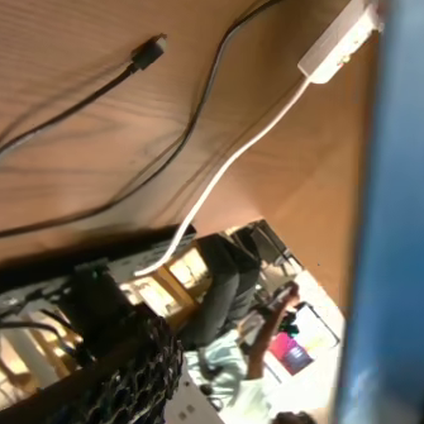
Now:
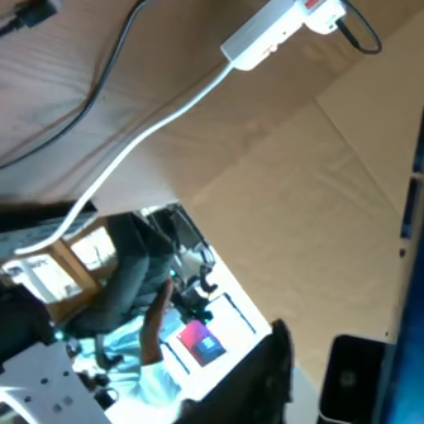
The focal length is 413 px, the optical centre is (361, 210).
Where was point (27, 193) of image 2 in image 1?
[141, 220]
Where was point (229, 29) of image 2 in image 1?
[305, 46]
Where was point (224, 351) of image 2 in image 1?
[312, 360]
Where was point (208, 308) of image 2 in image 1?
[292, 319]
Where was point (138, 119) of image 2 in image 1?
[229, 142]
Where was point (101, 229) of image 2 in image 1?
[193, 251]
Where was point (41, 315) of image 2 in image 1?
[160, 329]
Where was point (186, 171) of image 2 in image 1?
[269, 188]
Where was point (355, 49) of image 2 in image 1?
hidden
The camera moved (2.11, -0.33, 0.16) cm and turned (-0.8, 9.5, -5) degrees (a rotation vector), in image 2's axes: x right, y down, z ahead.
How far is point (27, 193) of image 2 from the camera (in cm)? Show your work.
Same point in image 1: (141, 220)
Lens distortion: too large to triangulate
Depth ≈ 48.5 cm
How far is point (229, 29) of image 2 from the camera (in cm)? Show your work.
Same point in image 1: (305, 46)
Lens distortion: small
Corrected for the turn = (305, 46) rotated by (0.8, -9.5, 5) degrees = (248, 26)
Shift in x = 248 − 229 = 19 px
Pixels from centre = 248 − 361 = -113 px
Depth = (focal length × move right − pixels from centre × move ahead) / shift = (413 × 2.11 − (-113) × 0.16) / 19 = (871.43 − (-18.08)) / 19 = 889.51 / 19 = 46.8 cm
